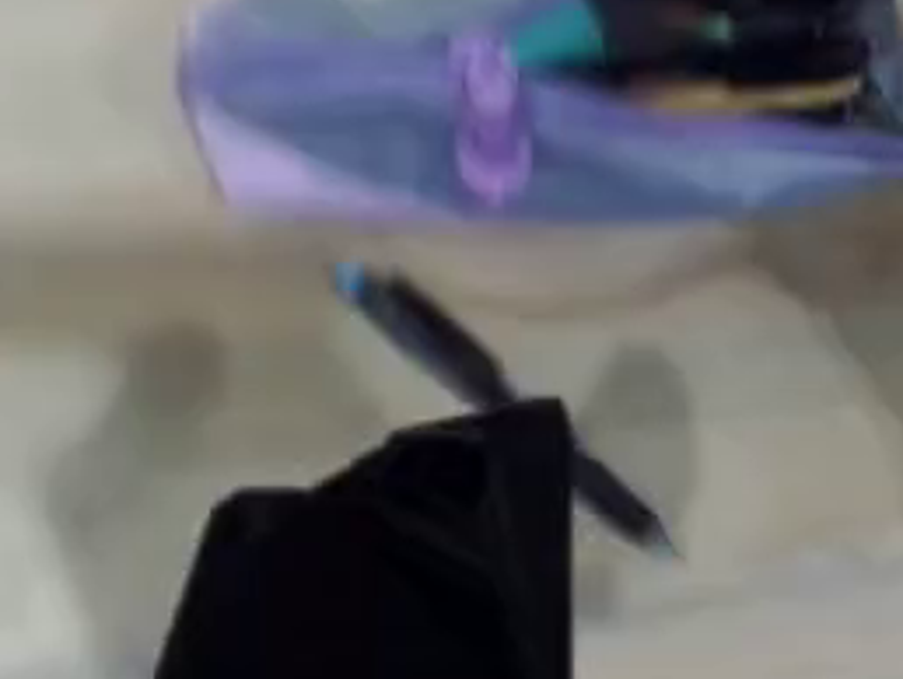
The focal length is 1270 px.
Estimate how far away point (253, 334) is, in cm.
38.3
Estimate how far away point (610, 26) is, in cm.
38.4
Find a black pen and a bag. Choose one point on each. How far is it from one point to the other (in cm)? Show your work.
Black pen: pixel (383, 295), depth ≈ 38.9 cm
Bag: pixel (369, 110), depth ≈ 32.0 cm
Offset in the image plane ≈ 4.4 cm
Depth offset = 38.9 − 32.0 = 6.9 cm
Distance = √(offset in the image plane² + depth offset²) = √(4.4² + 6.9²) = 8.2 cm
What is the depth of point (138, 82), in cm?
37.3
